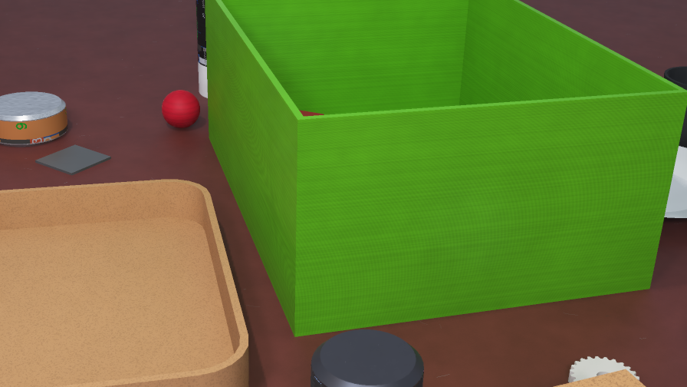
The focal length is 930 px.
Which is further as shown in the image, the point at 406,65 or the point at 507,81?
the point at 406,65

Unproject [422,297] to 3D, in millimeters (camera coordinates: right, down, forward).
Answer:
(60, 78, 704)

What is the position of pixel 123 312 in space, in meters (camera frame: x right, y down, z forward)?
(-0.166, 0.090, 0.702)

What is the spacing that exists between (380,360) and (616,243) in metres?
0.363

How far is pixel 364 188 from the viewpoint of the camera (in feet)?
2.133

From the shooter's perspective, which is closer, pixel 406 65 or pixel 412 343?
pixel 412 343

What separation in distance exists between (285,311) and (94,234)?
20.8 cm

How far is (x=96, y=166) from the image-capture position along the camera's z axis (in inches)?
37.47

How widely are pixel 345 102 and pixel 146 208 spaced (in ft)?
0.999

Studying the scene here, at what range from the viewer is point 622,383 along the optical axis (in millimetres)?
513

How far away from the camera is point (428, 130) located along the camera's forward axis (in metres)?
0.645

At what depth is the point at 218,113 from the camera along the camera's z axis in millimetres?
949

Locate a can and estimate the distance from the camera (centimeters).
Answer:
[31,119], 97.8 centimeters

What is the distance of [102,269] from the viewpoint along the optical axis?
2.488 feet

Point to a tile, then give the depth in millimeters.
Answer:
(73,160), 957 millimeters

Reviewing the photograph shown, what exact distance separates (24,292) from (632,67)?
0.513 m

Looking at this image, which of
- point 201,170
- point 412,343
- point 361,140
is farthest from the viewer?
point 201,170

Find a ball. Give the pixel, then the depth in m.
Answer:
(180,109), 1.028 m

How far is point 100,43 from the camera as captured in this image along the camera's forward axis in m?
1.344

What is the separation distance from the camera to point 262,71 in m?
0.711
